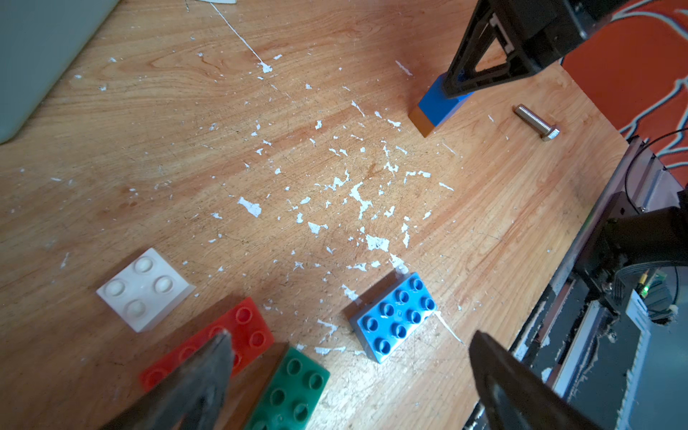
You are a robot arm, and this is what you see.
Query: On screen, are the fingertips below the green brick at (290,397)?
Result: No.
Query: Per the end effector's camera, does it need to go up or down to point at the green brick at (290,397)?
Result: In the wrist camera image, pointing straight at the green brick at (290,397) requires the gripper to move down.
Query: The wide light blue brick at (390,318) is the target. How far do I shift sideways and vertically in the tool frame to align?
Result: To center the wide light blue brick at (390,318) on the tool axis, the gripper moves 0.032 metres to the right and 0.061 metres down.
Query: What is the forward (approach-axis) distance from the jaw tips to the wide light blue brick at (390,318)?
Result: The gripper's remaining advance to be level with the wide light blue brick at (390,318) is 0.063 metres.
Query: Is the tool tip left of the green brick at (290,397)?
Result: no
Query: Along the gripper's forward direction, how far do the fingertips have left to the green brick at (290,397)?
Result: Along where the gripper points, the separation between its tips and the green brick at (290,397) is 0.019 metres.
